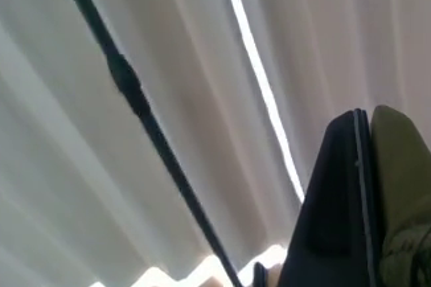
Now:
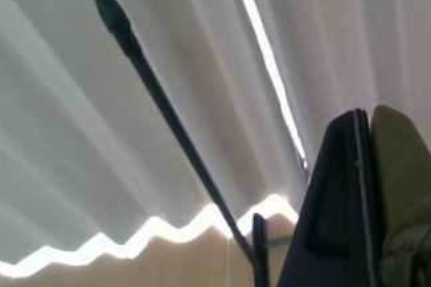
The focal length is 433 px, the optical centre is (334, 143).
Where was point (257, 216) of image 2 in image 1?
[258, 265]
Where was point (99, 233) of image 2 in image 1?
[97, 282]
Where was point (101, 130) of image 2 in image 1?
[105, 180]
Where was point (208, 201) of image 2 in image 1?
[208, 253]
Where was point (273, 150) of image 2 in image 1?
[275, 200]
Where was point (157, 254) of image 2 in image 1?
out of view
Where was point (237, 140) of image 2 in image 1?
[239, 190]
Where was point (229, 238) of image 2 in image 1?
out of view
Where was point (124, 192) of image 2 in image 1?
[125, 241]
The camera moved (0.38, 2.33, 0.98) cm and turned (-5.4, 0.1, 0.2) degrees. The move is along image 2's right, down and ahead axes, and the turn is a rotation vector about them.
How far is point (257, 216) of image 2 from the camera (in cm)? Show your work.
In image 1: (258, 265)
Lens distortion: small
Corrected for the turn = (258, 265) rotated by (5.4, -0.1, -0.2) degrees = (259, 222)
Shift in y = 222 - 216 = 6 px, too small to triangulate
Depth ≈ 127.9 cm
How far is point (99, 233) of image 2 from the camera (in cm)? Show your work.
In image 1: (97, 282)
Lens distortion: small
Corrected for the turn = (97, 282) rotated by (5.4, -0.1, -0.2) degrees = (102, 239)
Shift in y = 239 - 233 = 6 px, too small to triangulate
Depth ≈ 126.2 cm
